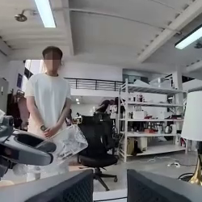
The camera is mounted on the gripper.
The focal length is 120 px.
Q1. Can you tell how far the black office chair seen at (95, 140) is from the camera?
[A] 6.8 ft
[B] 10.7 ft
A1. A

Q2. Can you tell how far point (12, 82) is from the camera?
[A] 11.3 ft
[B] 5.8 ft
A2. A

Q3. Can you tell how far point (65, 31) is from the camera?
[A] 8.2 ft
[B] 13.3 ft
[C] 21.6 ft
A3. A

